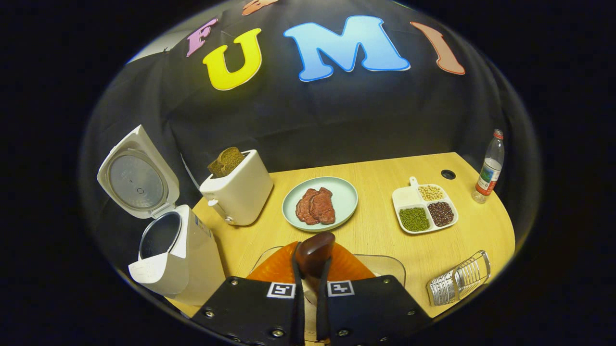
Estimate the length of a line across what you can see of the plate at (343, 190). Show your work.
Real size ≈ 21.1 cm
Edge pixels: (282, 212), (357, 196)
Size in pixels = √((357 − 282)² + (212 − 196)²) = 77 px
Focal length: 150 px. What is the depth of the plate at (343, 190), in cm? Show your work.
Distance = focal length × real size / size in pixels = 150 × 21.1 / 77 = 41.1 cm
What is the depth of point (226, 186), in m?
0.340
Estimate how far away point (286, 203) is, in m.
0.440
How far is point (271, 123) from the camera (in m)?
0.490
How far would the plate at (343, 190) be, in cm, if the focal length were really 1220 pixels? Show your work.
Distance = focal length × real size / size in pixels = 1220 × 21.1 / 77 = 334.3 cm
